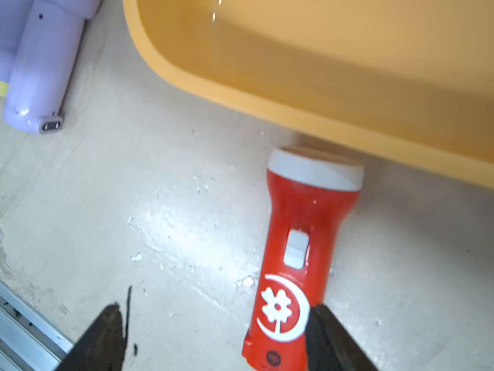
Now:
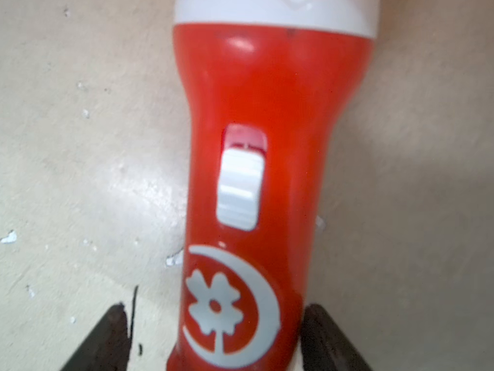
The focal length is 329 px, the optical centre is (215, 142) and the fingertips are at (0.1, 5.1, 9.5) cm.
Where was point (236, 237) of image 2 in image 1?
[292, 272]
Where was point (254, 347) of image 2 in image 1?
[295, 330]
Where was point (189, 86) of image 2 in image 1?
[273, 198]
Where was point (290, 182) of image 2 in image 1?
[320, 249]
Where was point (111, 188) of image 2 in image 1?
[208, 235]
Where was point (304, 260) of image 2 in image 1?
[323, 288]
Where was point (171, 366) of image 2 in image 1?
[246, 341]
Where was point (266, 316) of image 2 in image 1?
[303, 314]
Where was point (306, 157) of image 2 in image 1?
[328, 239]
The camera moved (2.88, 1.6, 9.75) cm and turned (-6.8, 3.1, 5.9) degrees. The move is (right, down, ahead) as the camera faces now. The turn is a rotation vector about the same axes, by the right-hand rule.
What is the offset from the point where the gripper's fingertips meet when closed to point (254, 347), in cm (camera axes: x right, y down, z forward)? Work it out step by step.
Match in image 1: (295, 330)
Lens distortion: small, but non-square pixels can throw off triangulation
Estimated depth ≈ 8.3 cm
Right of the camera ≈ 1.0 cm
Down from the camera ≈ 4.8 cm
Offset = (right, down, depth) - fingertips = (1.0, 4.8, 8.3) - (0.1, 5.1, 9.5) = (0.9, -0.3, -1.2) cm
Is that point where the fingertips would close? yes
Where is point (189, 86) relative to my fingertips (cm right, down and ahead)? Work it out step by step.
Match in image 1: (273, 198)
Lens distortion: small
With the camera's turn undone = (273, 198) rotated by (6.8, -3.1, -5.9) degrees = (258, 153)
Disparity in x = 258 - 189 = 69 px
Pixels from centre = 258 - 215 = 43 px
Depth = (focal length * move right - pixels from centre * move ahead) / disparity = (329 * 2.88 - 43 * 9.75) / 69 = (947.52 - 419.25) / 69 = 528.27 / 69 = 7.7 cm
Right of the camera = (x - centre x) * depth / focal length = (189 - 215) * 7.7 / 329 = -0.6 cm
Down from the camera = (y - centre y) * depth / focal length = (86 - 142) * 7.7 / 329 = -1.3 cm
Offset = (right, down, depth) - fingertips = (-0.6, -1.3, 7.7) - (0.1, 5.1, 9.5) = (-0.7, -6.4, -1.8) cm
Is that point where the fingertips would close? no
